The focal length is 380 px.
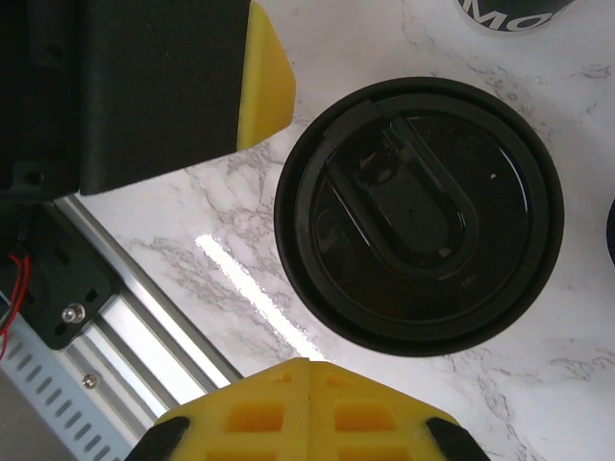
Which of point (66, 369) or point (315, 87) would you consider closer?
point (315, 87)

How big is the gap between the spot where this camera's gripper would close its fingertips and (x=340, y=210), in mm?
47

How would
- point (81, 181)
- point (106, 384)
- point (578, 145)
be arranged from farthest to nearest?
point (106, 384), point (578, 145), point (81, 181)

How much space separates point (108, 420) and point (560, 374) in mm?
294

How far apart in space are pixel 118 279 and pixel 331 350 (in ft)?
0.500

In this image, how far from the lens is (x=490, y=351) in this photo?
22.0 cm

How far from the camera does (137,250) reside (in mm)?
256

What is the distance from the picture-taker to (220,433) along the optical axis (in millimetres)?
61

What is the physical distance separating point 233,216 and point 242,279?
1.60 inches

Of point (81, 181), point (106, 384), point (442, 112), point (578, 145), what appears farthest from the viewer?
point (106, 384)

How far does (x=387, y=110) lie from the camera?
10.4 cm

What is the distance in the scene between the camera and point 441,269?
105 millimetres

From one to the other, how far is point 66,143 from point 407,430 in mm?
87

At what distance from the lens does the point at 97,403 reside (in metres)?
0.265

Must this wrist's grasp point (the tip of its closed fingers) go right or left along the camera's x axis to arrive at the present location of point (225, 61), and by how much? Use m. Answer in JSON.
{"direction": "left", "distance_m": 0.020}

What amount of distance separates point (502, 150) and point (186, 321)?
0.218 metres

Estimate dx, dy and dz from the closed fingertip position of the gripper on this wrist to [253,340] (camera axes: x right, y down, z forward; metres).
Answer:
(-0.036, 0.033, 0.151)

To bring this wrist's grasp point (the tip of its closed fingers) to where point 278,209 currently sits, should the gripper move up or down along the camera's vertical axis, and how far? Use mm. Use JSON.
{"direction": "up", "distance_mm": 44}

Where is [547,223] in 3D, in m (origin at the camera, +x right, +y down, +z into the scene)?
(0.066, -0.003, 0.103)

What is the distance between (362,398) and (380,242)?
0.157 feet

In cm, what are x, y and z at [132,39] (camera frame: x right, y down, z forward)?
(-3.5, -3.9, 7.6)

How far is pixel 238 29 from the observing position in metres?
0.088

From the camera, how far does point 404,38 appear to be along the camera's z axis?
22.2 centimetres

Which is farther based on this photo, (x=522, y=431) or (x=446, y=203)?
(x=522, y=431)

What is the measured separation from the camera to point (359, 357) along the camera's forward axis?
0.233m

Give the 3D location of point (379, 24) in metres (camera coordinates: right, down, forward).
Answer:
(0.043, -0.125, 0.224)
